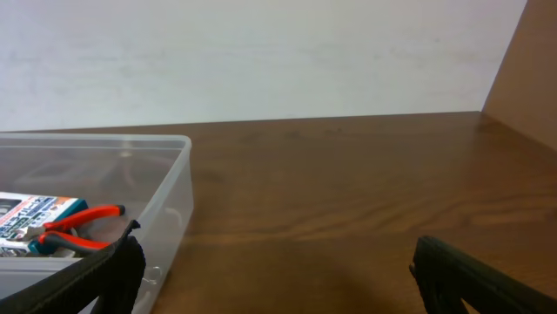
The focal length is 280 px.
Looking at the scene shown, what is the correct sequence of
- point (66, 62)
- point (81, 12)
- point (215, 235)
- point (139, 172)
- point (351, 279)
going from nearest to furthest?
point (351, 279) → point (215, 235) → point (139, 172) → point (81, 12) → point (66, 62)

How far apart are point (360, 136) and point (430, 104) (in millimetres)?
219

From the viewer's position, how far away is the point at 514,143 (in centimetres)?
52.4

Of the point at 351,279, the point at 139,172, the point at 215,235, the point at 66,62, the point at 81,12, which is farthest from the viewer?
the point at 66,62

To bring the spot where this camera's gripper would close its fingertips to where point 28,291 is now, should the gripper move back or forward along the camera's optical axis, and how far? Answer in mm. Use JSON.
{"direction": "back", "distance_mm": 35}

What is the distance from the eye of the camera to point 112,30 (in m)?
0.51

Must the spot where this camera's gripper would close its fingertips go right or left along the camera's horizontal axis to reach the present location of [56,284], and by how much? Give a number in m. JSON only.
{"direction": "left", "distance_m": 0.049}

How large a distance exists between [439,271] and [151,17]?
576 mm

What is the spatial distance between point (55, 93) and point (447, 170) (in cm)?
73.9

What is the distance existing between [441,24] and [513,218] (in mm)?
394

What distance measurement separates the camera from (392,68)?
591mm

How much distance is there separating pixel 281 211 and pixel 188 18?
38.8 cm

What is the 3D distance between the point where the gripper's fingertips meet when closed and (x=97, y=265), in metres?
0.05

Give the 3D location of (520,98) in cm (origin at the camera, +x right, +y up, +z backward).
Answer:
(49.2, 11.6, -56.2)

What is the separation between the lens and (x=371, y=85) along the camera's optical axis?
1.983ft

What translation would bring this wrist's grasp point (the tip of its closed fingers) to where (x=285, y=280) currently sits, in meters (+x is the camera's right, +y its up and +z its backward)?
(0.010, -0.089, -0.185)

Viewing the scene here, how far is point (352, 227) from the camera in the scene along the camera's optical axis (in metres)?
0.34

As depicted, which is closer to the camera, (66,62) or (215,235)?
(215,235)

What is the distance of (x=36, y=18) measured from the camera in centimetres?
49.1

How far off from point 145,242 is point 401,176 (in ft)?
1.20

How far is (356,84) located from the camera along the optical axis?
1.974ft

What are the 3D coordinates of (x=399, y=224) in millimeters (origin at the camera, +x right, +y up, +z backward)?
(151, -84, -345)

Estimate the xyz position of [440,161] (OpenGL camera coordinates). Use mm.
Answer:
(275, -10, -469)

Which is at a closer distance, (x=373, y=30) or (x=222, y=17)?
(x=222, y=17)

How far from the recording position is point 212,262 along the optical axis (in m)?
0.30

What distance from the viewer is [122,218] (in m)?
0.36
